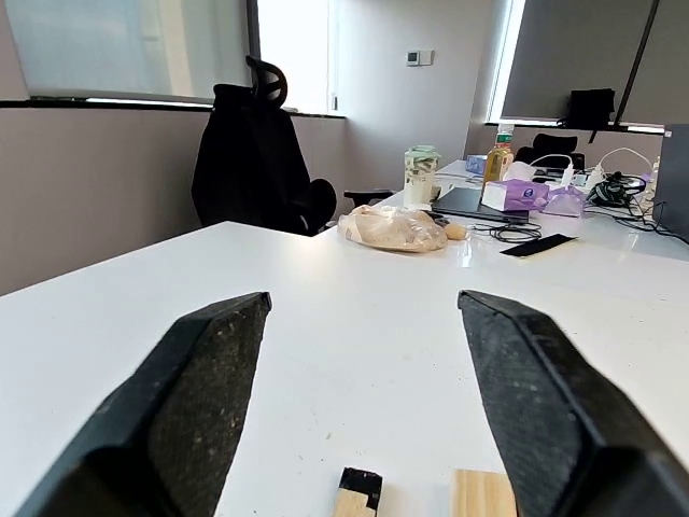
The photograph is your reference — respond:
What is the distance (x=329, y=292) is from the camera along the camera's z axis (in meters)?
0.43

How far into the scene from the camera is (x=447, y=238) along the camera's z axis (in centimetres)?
62.8

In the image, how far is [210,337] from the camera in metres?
0.07

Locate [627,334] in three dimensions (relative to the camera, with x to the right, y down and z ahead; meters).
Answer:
(0.310, 0.062, 0.372)

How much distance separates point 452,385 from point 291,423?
141mm

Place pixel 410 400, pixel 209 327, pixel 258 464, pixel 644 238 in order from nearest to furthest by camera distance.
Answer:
1. pixel 209 327
2. pixel 258 464
3. pixel 410 400
4. pixel 644 238

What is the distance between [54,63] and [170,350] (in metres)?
1.38

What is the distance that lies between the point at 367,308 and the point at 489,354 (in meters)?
0.32

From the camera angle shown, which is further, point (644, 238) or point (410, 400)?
point (644, 238)

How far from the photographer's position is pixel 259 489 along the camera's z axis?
0.658ft

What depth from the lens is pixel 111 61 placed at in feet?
3.55

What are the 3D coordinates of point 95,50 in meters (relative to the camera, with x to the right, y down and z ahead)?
(-0.830, -0.733, 1.031)

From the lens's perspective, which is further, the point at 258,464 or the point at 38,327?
the point at 38,327

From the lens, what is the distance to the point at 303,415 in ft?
0.82

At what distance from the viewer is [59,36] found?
3.076 feet

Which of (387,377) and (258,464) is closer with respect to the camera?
(258,464)

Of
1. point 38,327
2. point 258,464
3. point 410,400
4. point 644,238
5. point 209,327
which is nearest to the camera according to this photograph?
point 209,327

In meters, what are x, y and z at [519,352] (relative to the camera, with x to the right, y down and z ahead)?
(0.033, 0.015, 0.066)

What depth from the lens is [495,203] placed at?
0.81 meters

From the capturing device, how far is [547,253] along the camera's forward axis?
23.81 inches

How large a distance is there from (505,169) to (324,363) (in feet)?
2.68
